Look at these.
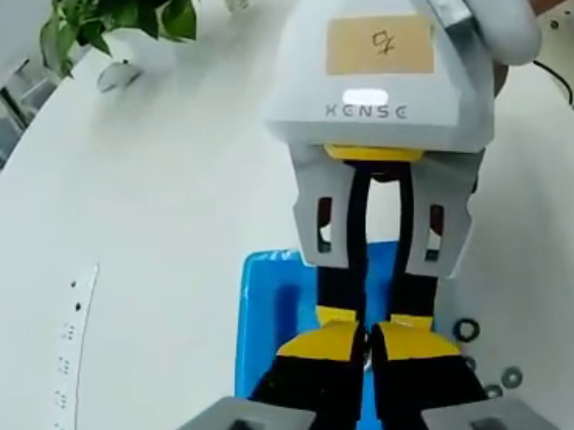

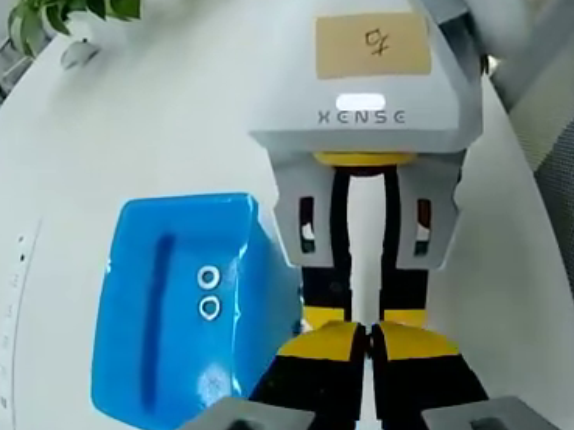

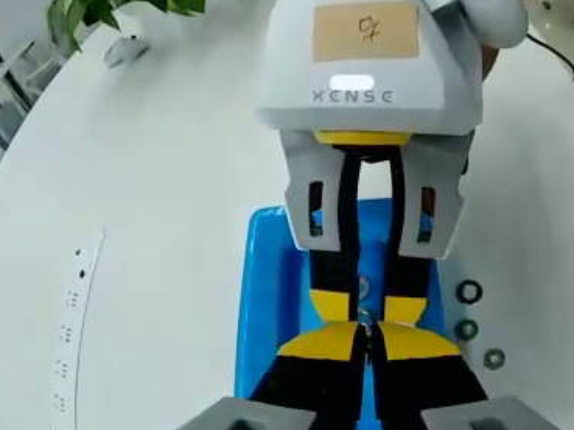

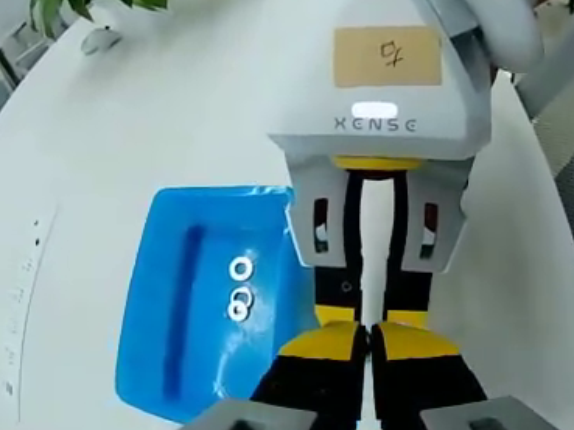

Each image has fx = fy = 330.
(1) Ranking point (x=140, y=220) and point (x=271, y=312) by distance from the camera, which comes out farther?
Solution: Point (x=140, y=220).
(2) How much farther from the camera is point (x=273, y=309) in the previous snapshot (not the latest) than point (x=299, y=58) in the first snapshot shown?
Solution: 15.6 centimetres.
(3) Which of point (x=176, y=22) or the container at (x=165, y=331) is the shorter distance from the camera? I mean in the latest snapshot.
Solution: The container at (x=165, y=331).
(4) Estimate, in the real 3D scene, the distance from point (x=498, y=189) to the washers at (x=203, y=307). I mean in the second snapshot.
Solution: 25.9 centimetres.
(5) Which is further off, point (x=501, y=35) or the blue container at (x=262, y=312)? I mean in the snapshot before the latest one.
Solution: The blue container at (x=262, y=312).
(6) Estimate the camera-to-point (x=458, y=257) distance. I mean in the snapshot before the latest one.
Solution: 22.0 centimetres.
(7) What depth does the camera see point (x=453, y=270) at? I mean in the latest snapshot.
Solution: 22.2 centimetres.
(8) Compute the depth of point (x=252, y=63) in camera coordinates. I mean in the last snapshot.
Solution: 40.5 centimetres.
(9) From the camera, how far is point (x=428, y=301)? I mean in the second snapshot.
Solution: 20.9 centimetres.
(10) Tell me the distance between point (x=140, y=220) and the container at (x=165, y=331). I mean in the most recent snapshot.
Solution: 12.2 centimetres.
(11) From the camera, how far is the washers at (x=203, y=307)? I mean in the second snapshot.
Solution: 24.4 centimetres.
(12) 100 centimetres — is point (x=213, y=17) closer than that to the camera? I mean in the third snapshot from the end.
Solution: Yes.
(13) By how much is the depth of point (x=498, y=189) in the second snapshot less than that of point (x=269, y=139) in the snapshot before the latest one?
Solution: 10.4 centimetres.
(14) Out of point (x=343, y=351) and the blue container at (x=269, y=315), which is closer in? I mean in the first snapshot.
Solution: Point (x=343, y=351).
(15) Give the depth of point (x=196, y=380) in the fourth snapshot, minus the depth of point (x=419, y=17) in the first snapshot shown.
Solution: 16.2 centimetres.
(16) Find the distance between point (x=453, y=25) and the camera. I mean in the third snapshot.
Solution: 7.2 centimetres.
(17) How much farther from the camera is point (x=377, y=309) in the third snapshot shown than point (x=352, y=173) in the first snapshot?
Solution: 8.1 centimetres.
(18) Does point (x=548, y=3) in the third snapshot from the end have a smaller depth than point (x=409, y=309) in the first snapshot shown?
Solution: No.
